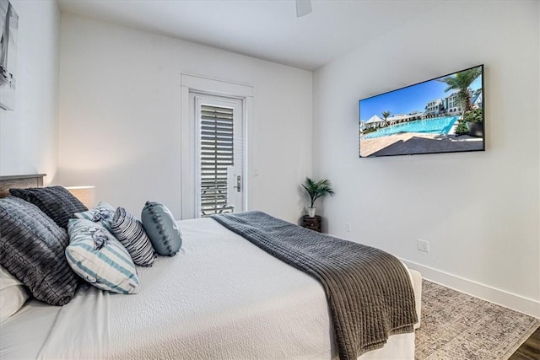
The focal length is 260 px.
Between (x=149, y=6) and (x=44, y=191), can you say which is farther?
(x=149, y=6)

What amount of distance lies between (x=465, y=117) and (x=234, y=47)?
284cm

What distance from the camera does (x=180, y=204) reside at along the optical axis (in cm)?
336

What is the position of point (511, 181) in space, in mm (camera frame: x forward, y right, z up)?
(2152, 2025, -14)

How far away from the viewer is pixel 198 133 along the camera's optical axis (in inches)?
140

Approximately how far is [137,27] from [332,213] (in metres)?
3.57

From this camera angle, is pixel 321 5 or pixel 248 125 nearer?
pixel 321 5

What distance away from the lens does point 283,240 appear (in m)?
1.76

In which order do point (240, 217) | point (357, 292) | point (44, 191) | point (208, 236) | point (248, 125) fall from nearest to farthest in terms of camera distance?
point (357, 292), point (44, 191), point (208, 236), point (240, 217), point (248, 125)

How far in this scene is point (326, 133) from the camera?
162 inches

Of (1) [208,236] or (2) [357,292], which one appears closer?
(2) [357,292]

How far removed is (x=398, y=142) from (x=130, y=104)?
125 inches

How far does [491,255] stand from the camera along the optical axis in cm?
228

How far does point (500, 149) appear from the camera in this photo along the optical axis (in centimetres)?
221

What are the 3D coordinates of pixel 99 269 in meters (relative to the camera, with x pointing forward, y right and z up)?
(1.00, -0.66, -0.35)

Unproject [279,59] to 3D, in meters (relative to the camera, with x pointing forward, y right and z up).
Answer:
(3.88, 0.15, 1.82)

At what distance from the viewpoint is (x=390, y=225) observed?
3150 mm

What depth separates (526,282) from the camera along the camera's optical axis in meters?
2.07

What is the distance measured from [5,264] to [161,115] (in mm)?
2638

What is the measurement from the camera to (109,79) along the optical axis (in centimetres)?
294

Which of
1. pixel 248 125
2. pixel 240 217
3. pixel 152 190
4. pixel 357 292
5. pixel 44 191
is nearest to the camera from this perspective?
pixel 357 292

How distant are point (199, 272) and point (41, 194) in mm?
947

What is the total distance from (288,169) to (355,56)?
1.88m
